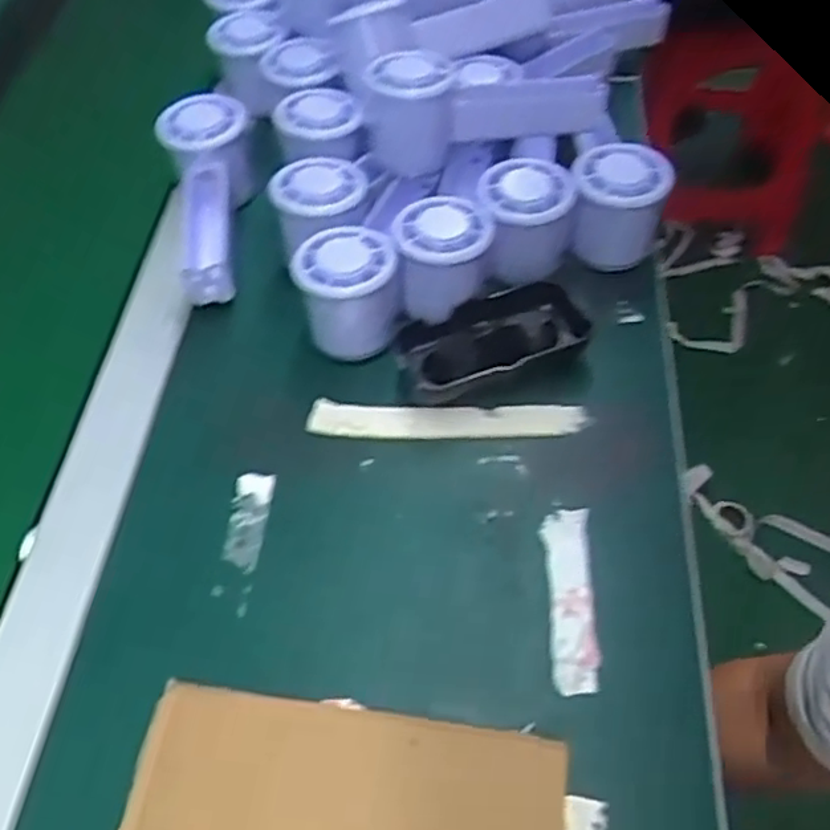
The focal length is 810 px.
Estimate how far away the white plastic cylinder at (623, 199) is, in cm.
50.0
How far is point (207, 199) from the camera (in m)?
0.505
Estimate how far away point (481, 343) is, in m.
0.457
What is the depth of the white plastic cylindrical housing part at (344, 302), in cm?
46.7
